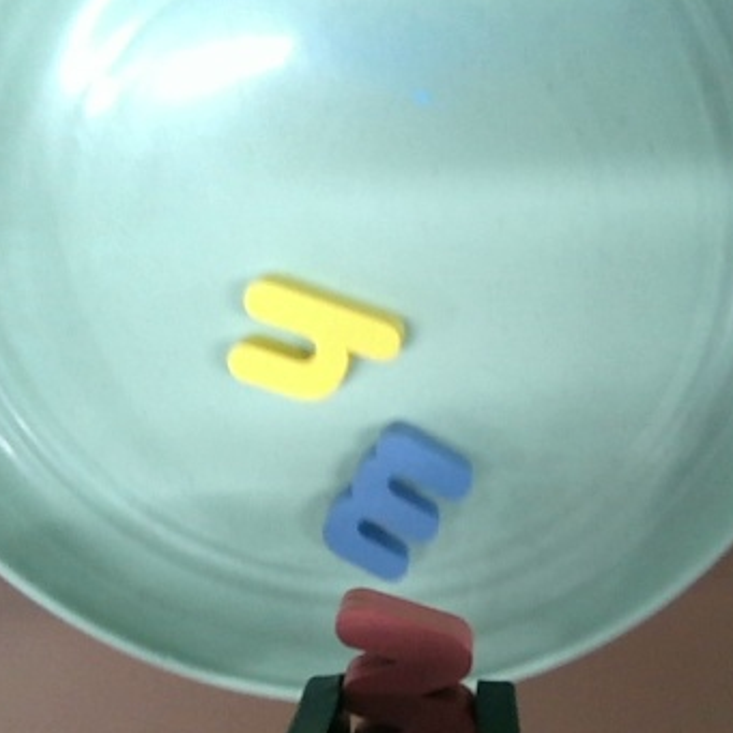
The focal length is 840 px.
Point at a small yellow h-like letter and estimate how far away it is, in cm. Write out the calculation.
Pixel: (310, 334)
Endpoints: (297, 398), (332, 292)
Apparent span = √((332 - 297)² + (398 - 292)²) = 112 px
Actual span ≈ 2.4 cm
Depth = focal length · actual span / apparent span = 840 · 2.4 / 112 = 18.0 cm
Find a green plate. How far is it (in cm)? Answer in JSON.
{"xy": [714, 495], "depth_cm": 18.1}
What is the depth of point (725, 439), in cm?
18.0
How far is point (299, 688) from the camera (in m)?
0.198
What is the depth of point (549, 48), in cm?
15.7
